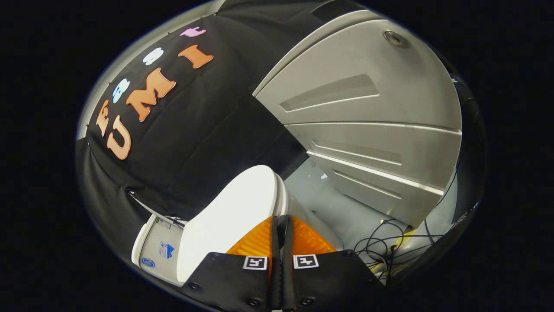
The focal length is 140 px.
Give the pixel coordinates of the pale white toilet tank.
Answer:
(157, 247)

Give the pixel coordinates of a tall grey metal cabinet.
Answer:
(368, 130)

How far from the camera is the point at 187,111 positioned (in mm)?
621

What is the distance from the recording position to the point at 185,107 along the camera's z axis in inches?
23.95

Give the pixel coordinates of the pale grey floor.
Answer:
(333,203)
